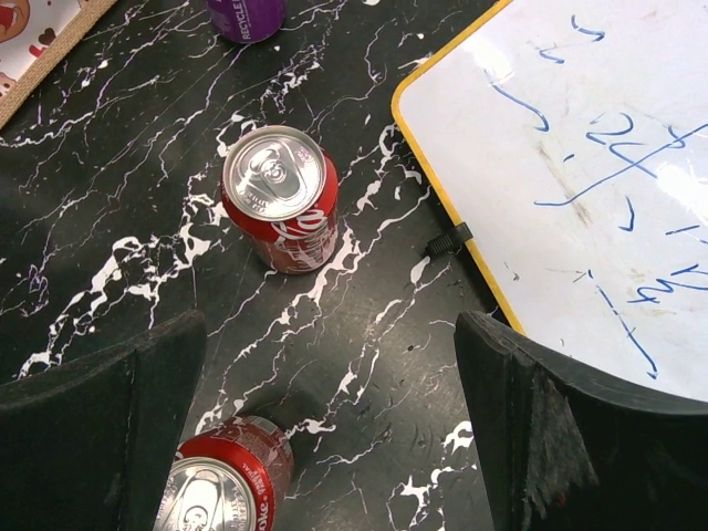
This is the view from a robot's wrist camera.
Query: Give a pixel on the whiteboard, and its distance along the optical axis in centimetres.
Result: x=587, y=166, 27 centimeters
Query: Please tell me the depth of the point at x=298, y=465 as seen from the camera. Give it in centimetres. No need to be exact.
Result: 31 centimeters
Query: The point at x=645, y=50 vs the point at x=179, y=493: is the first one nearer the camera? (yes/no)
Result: No
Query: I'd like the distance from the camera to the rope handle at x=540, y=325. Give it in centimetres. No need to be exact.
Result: I don't see a rope handle.
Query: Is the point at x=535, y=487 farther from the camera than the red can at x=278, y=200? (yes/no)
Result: No
